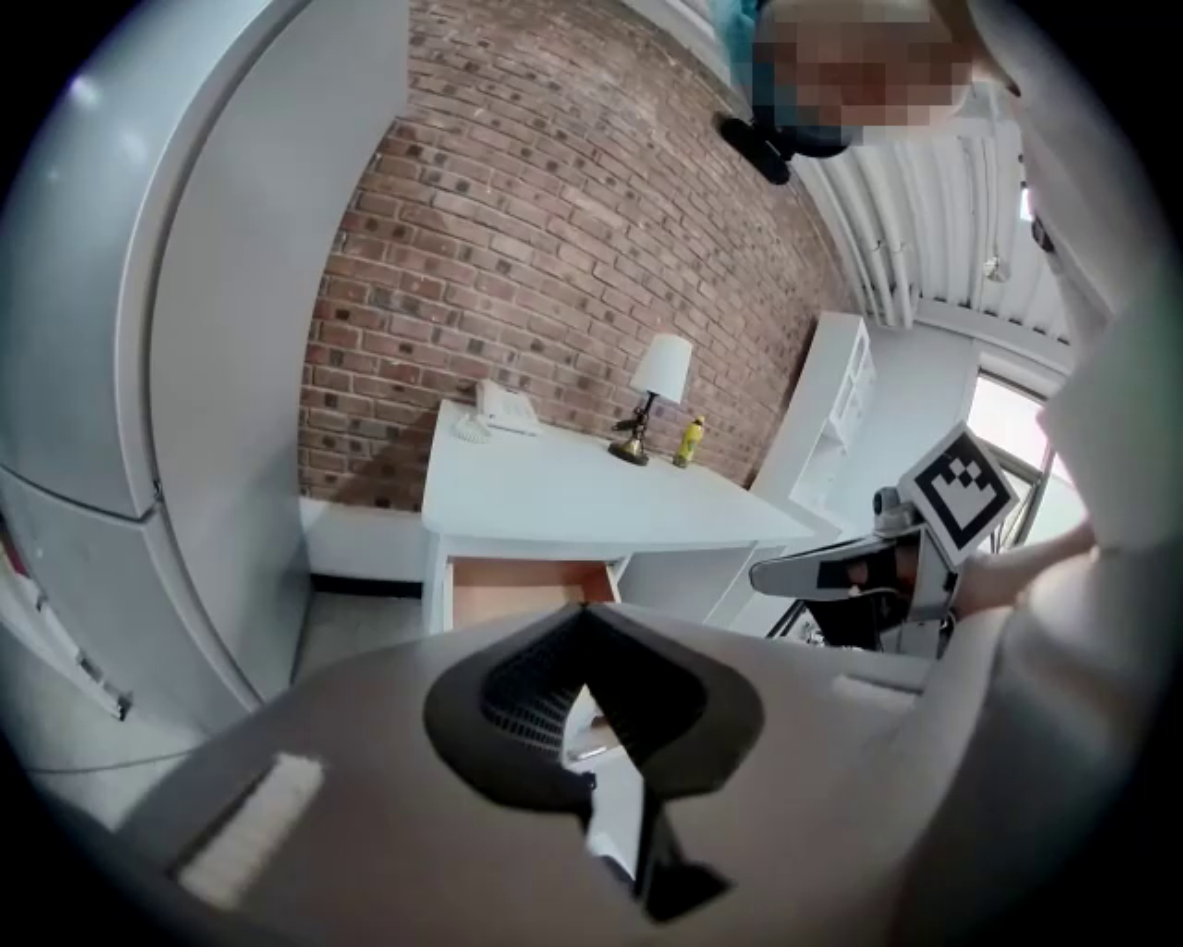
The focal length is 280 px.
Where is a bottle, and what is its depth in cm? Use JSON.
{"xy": [692, 435], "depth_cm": 101.4}
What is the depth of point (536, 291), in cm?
72.4
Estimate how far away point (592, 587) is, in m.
0.533
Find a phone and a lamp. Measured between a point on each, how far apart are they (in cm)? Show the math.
Phone: at (503, 409), depth ≈ 67.9 cm
Lamp: at (662, 370), depth ≈ 72.3 cm
Difference across the image ≈ 43.3 cm
Depth difference = 72.3 - 67.9 = 4.4 cm
Straight-line distance = √(difference across the image² + depth difference²) = √(43.3² + 4.4²) = 43.5 cm
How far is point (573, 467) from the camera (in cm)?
58.7
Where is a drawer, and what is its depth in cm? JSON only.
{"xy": [483, 590], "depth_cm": 45.6}
